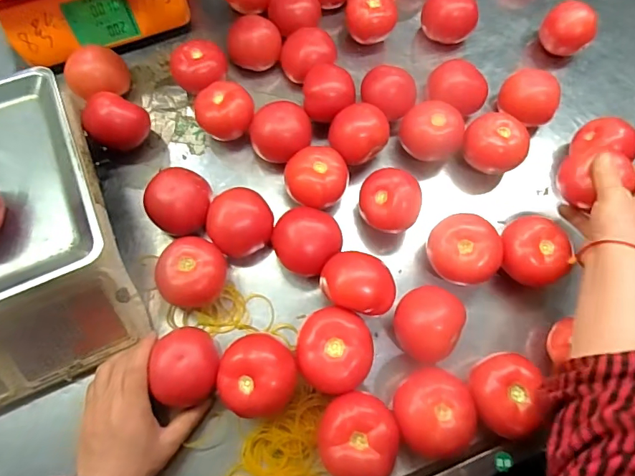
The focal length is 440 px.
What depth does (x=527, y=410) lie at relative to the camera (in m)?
0.42

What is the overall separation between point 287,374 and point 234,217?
17.2cm

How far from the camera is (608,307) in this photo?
40.1cm

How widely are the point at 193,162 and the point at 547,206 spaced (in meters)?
0.45

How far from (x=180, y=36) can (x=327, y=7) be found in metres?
0.23

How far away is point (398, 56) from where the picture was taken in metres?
0.63

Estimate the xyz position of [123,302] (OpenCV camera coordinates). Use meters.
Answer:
(-0.200, 0.064, 0.459)

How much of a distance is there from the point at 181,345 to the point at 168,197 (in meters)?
0.16

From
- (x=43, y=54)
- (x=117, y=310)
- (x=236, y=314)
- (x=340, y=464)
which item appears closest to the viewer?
(x=340, y=464)

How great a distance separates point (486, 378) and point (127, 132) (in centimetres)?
48.1

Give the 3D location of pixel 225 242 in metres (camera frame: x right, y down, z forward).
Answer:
(-0.103, 0.003, 0.491)

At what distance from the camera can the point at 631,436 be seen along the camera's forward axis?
1.021 ft

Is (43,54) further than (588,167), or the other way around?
(43,54)

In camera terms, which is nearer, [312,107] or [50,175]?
[50,175]

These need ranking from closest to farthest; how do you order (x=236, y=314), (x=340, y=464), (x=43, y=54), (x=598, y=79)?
1. (x=340, y=464)
2. (x=236, y=314)
3. (x=43, y=54)
4. (x=598, y=79)

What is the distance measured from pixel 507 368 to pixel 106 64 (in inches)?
23.15

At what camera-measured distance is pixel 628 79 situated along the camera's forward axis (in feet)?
2.08

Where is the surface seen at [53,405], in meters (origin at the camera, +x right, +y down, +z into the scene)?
(-0.271, 0.168, 0.467)

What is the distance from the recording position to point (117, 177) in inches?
22.04

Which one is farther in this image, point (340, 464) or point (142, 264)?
point (142, 264)

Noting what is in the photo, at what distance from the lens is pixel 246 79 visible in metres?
0.60

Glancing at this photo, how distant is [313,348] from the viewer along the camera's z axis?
446 mm

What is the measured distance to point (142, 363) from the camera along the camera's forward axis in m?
0.44
